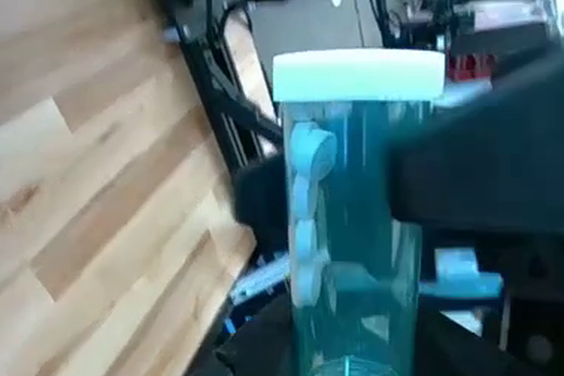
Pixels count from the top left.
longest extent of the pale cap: 2.9cm.
